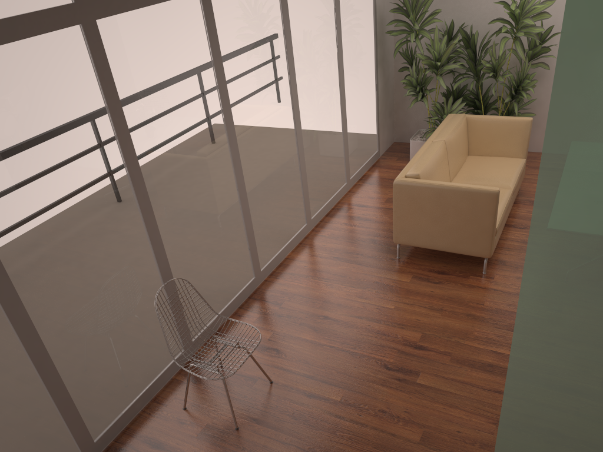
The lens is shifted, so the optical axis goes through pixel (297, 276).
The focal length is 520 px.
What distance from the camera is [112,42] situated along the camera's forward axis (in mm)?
2872

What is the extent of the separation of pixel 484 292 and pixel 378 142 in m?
3.11

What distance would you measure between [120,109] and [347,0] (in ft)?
10.7

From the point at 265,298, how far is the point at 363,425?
1640mm

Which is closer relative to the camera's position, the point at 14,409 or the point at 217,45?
the point at 14,409

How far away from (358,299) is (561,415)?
2210mm

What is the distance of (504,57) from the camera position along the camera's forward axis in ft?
17.7

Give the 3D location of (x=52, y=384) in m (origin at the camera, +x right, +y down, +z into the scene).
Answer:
(-1.38, 0.61, 2.93)

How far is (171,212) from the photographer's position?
355 centimetres

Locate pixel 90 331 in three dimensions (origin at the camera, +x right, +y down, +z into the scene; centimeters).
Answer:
(-124, 33, 312)

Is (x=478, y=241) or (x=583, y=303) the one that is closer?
(x=583, y=303)

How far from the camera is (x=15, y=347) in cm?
269

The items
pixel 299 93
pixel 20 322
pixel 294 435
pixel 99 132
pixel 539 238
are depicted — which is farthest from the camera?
pixel 299 93

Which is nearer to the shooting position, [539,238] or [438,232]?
[539,238]

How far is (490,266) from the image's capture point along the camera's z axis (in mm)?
4611

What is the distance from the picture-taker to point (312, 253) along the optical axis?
5.12 meters

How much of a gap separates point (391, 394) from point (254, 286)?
1.69 metres

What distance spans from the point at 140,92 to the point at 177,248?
42.1 inches

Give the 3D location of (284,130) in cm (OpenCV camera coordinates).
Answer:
(-12, -130, 465)

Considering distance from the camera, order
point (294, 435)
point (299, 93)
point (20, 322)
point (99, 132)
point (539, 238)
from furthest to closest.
point (299, 93)
point (294, 435)
point (99, 132)
point (20, 322)
point (539, 238)

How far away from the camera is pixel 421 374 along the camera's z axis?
3.64m

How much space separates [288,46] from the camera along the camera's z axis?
4.43 metres

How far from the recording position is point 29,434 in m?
2.87
